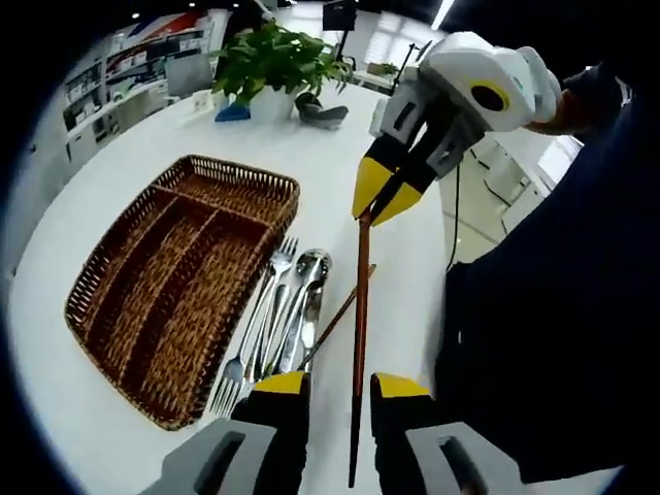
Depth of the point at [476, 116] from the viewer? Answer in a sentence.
It's about 10.9 cm away.

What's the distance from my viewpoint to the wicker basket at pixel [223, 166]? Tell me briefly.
29.7 cm from the camera.

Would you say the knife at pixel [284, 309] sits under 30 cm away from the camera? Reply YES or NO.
YES

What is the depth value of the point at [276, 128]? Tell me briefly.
Approximately 49.2 cm.

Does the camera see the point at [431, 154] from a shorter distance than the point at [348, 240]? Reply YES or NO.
YES

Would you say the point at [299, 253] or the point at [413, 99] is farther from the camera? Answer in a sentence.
The point at [299, 253] is farther.

